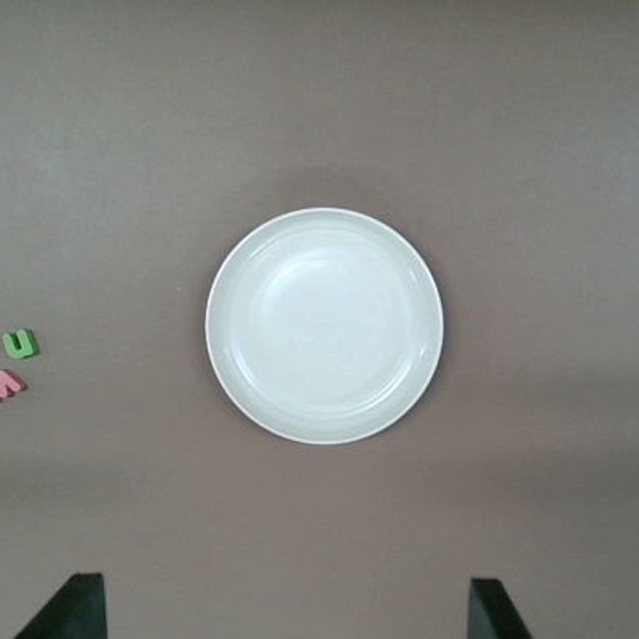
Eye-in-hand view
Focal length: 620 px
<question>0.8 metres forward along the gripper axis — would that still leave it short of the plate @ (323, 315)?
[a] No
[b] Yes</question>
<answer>[a]</answer>
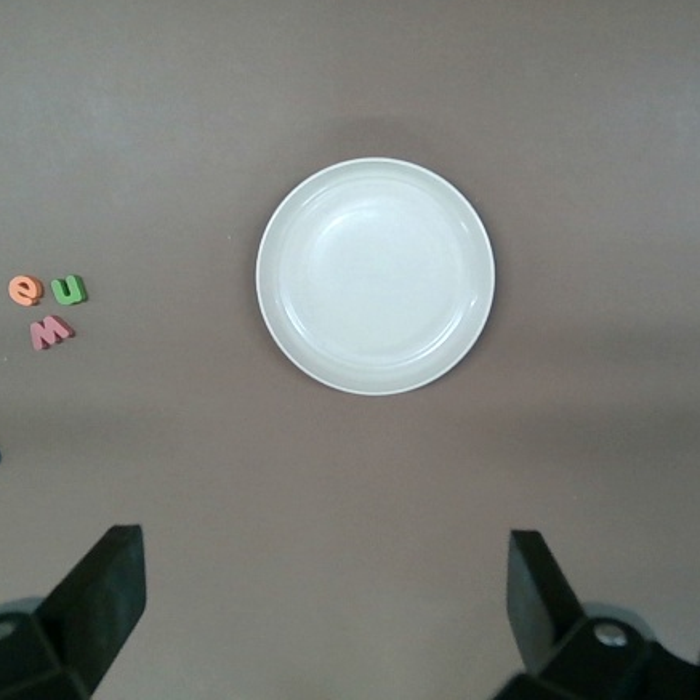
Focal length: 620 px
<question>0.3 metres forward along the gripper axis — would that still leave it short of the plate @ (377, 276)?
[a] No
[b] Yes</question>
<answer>[b]</answer>
